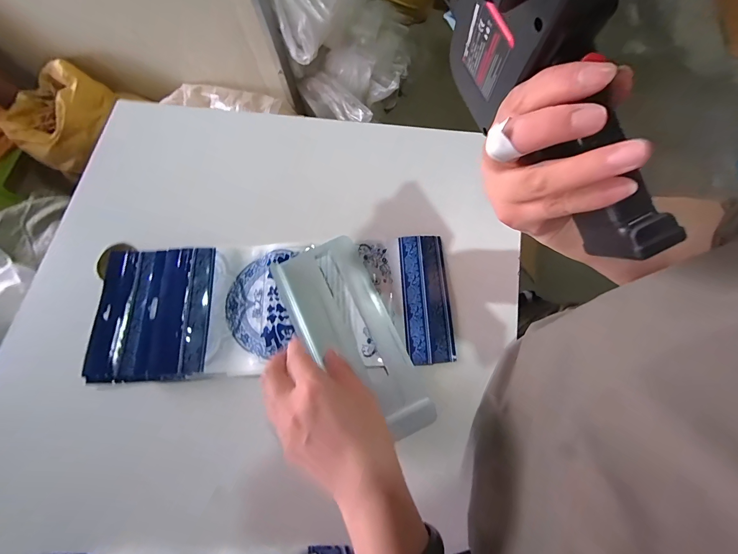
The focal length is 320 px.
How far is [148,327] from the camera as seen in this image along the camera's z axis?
0.357 meters

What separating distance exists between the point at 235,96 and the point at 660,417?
122.3cm

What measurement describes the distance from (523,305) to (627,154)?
33.4 centimetres

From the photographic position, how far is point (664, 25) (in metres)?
1.263

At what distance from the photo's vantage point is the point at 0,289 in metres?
0.590

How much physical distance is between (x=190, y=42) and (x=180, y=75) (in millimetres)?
151

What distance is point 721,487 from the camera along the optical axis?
0.142m

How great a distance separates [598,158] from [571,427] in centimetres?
16.8

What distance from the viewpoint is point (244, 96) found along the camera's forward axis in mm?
1023

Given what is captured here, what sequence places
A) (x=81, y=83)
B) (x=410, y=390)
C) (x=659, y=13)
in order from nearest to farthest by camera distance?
(x=410, y=390) < (x=81, y=83) < (x=659, y=13)

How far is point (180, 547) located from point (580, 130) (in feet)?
1.504

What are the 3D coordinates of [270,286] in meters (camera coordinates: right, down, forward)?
(-0.117, 0.011, 0.372)

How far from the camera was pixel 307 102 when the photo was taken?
1105mm

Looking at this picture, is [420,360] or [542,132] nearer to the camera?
[542,132]

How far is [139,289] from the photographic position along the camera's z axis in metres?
0.375

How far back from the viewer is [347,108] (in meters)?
1.046

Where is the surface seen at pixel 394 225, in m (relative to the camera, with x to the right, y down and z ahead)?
(0.032, -0.064, 0.391)

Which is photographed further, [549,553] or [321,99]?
[321,99]

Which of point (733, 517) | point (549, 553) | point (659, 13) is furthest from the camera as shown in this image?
point (659, 13)

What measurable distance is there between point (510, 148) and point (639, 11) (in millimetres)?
1784

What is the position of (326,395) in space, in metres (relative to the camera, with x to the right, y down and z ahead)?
(-0.033, 0.094, 0.249)

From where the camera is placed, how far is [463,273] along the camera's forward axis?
37.4cm

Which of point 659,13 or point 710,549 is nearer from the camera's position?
point 710,549
